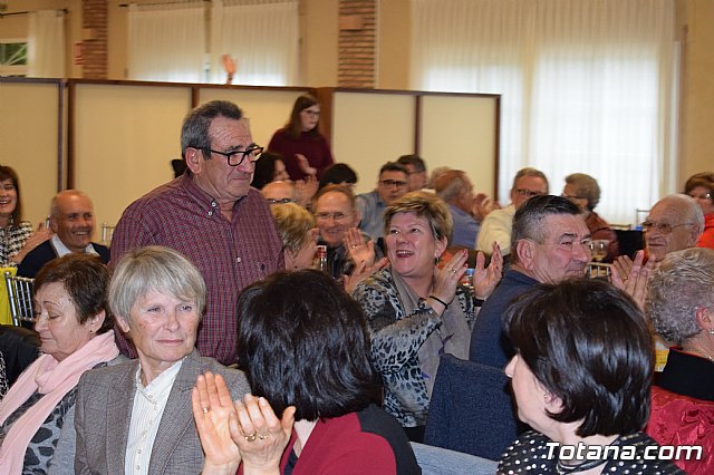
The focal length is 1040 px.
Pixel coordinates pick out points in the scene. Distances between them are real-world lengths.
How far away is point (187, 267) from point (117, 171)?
703cm

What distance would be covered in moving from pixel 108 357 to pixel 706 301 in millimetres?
1866

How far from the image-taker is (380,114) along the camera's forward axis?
1071cm

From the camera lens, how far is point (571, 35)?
11.8 metres

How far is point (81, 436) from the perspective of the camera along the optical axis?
2.92 metres

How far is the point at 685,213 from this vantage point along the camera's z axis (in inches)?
207

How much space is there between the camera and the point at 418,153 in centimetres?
1105

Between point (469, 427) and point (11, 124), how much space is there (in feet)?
22.6

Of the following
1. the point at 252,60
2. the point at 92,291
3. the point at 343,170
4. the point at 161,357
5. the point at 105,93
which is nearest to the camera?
the point at 161,357

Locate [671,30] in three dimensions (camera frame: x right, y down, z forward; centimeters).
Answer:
(334, -220, 1110)

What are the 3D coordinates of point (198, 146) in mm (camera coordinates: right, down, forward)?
(-566, -324, 3717)

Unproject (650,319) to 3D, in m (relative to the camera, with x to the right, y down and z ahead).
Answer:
(0.86, 0.24, 3.07)

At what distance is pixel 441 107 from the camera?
36.3 ft

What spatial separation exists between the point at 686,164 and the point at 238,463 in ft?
31.8

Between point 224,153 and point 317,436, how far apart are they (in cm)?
164

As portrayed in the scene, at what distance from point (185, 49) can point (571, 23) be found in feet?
20.8

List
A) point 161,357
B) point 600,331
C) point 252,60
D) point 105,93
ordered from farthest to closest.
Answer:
point 252,60
point 105,93
point 161,357
point 600,331

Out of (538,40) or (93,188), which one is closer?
(93,188)

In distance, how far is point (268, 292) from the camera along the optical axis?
7.63 feet

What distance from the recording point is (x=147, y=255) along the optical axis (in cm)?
293

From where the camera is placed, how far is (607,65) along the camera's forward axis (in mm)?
11562

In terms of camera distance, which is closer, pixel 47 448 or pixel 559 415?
pixel 559 415

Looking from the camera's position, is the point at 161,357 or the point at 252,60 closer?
the point at 161,357
